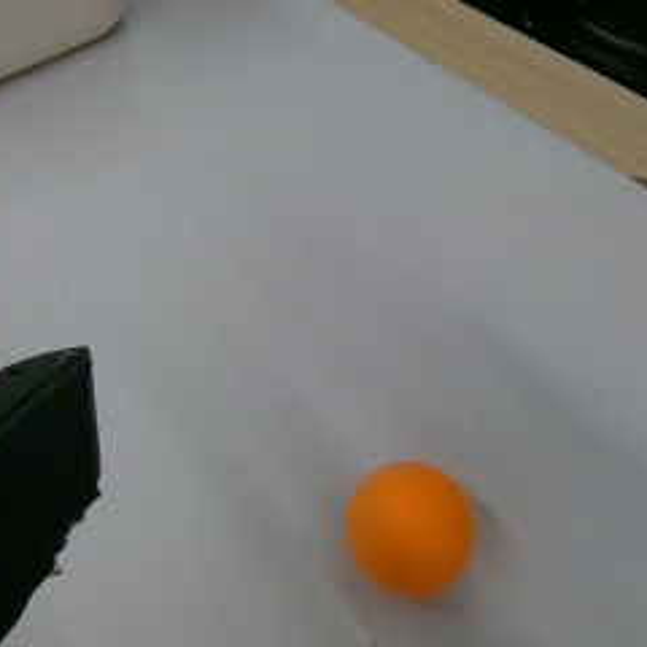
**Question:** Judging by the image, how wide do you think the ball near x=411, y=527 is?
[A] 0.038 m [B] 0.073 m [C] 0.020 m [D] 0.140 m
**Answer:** A

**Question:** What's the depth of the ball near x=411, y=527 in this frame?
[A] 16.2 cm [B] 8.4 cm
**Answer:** A

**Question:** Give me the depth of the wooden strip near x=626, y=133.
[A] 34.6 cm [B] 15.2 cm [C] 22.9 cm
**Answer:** A

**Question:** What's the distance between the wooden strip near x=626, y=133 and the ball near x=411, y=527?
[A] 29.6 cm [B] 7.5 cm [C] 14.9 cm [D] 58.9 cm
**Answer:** A

